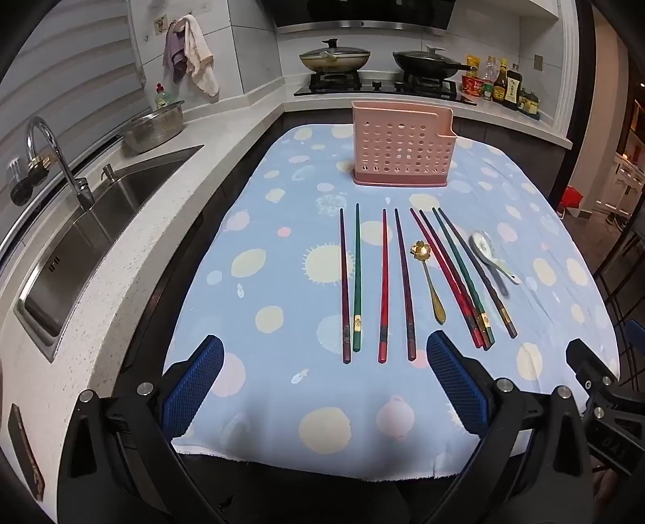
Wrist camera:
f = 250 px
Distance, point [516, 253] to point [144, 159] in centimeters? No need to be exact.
~94 cm

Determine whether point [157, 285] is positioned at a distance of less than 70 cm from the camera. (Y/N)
Y

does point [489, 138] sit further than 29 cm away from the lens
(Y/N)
Y

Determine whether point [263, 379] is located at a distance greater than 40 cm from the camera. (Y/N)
N

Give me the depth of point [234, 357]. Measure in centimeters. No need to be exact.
~24 cm

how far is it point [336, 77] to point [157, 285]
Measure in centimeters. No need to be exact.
~109 cm

